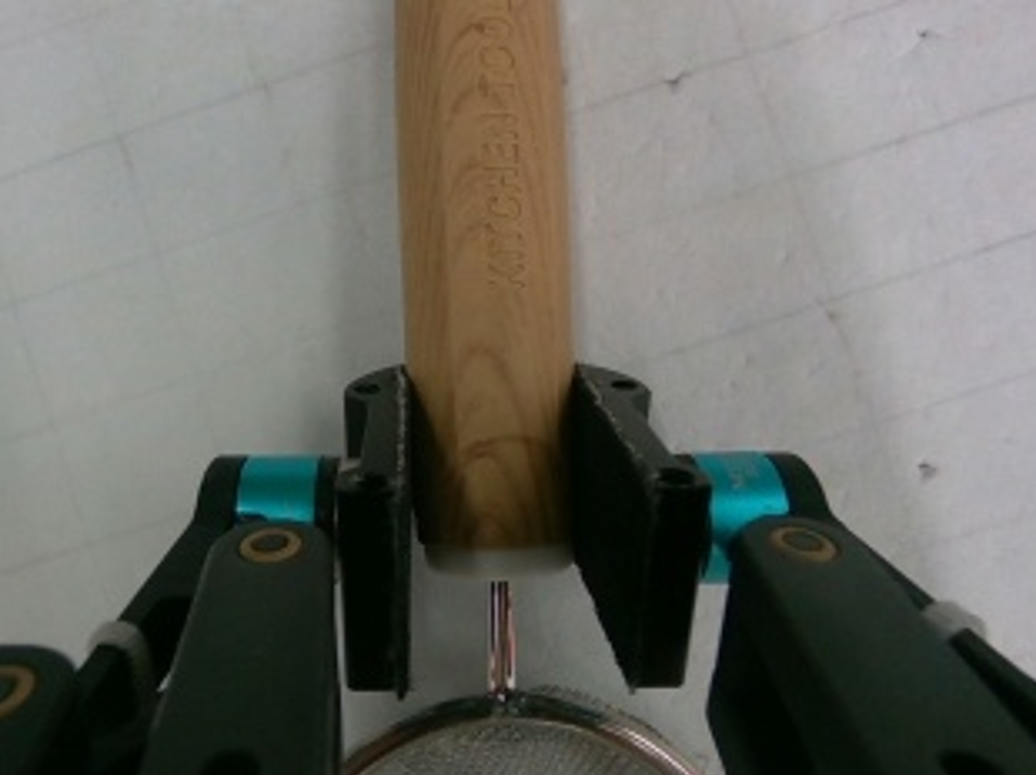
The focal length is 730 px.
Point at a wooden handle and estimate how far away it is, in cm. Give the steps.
Location: (476, 45)
Endpoints: (407, 290), (567, 284)
Size in pixels = √((567 - 407)² + (290 - 284)²) = 160 px
Physical size ≈ 1.9 cm
Distance = focal length · physical size / size in pixels = 730 · 1.9 / 160 = 8.7 cm
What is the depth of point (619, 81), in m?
0.109
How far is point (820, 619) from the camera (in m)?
0.054
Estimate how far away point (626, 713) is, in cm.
10.1
